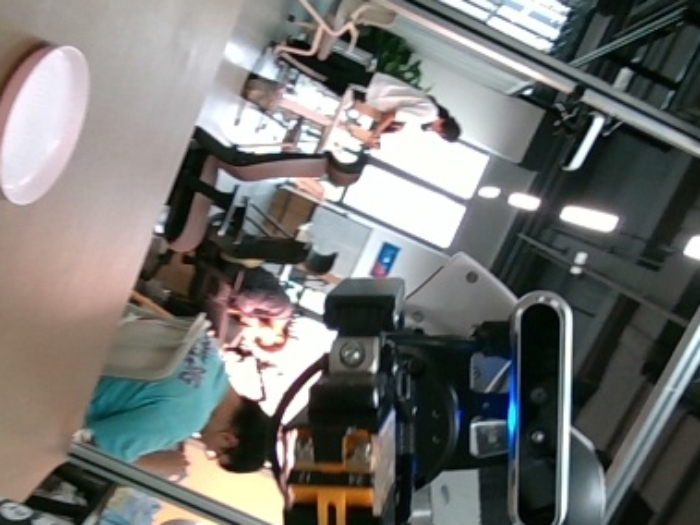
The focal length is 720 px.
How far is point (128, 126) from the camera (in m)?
1.061
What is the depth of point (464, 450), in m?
0.352
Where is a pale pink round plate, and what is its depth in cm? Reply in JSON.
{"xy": [39, 115], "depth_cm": 75.9}
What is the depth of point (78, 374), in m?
1.341
